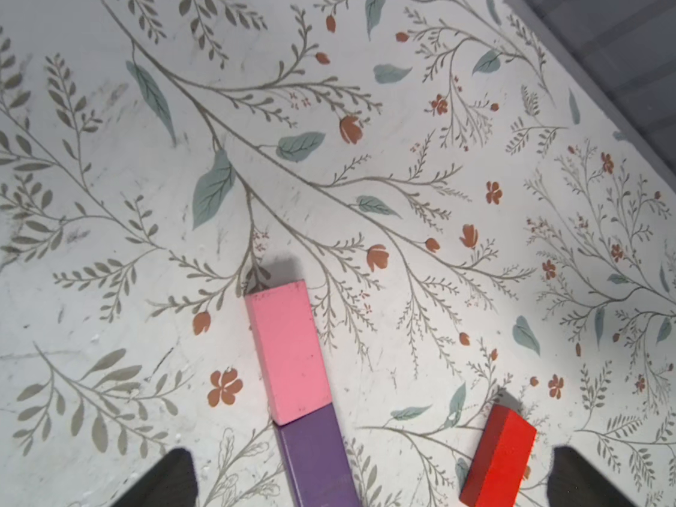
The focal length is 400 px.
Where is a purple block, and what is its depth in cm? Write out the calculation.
Pixel: (319, 472)
Endpoints: (291, 489), (351, 473)
Size in the image = √((351 − 291)² + (489 − 473)²) = 62 px
Actual size ≈ 3.0 cm
Distance from the camera = focal length × actual size / size in the image = 400 × 3.0 / 62 = 19.4 cm
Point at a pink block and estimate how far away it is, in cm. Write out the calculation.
Pixel: (283, 327)
Endpoints: (259, 360), (320, 346)
Size in the image = √((320 − 259)² + (360 − 346)²) = 63 px
Actual size ≈ 3.0 cm
Distance from the camera = focal length × actual size / size in the image = 400 × 3.0 / 63 = 19.0 cm
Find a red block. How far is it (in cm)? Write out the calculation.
Pixel: (507, 437)
Endpoints: (474, 457), (523, 475)
Size in the image = √((523 − 474)² + (475 − 457)²) = 52 px
Actual size ≈ 3.3 cm
Distance from the camera = focal length × actual size / size in the image = 400 × 3.3 / 52 = 25.4 cm
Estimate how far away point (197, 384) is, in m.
0.19
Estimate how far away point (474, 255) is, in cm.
27.6
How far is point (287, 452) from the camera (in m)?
0.19
